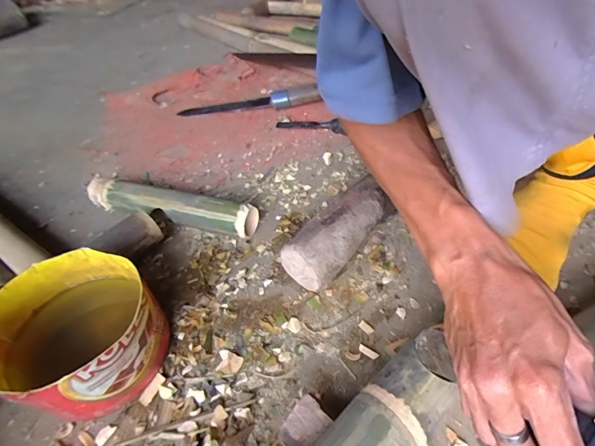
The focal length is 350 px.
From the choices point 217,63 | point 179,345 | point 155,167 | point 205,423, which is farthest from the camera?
point 217,63

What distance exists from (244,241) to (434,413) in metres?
0.325

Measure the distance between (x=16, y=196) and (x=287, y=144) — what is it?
497 millimetres

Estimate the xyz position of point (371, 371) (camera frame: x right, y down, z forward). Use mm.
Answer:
(80, 160, 375)

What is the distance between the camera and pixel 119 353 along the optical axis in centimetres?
32.4

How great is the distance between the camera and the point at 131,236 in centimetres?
47.1

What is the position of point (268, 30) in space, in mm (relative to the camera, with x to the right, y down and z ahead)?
(-83, -560, 1022)

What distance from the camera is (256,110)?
74.3 centimetres

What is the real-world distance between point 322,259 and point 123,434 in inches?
10.51

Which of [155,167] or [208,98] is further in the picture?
[208,98]

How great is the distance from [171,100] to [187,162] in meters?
0.248

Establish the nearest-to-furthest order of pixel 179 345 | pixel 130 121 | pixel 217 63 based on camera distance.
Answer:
pixel 179 345, pixel 130 121, pixel 217 63

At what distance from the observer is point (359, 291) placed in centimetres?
44.2

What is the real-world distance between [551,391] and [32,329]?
47.6cm

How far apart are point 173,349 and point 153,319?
0.056 m

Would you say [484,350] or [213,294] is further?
[213,294]

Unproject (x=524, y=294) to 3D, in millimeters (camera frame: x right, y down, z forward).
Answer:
(132, 42, 200)

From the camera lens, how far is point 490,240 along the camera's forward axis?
22.2cm

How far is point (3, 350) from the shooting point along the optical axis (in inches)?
14.36

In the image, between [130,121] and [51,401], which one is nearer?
[51,401]

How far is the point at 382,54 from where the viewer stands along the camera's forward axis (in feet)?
0.777

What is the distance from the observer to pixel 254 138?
677mm

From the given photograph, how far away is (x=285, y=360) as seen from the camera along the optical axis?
389 mm
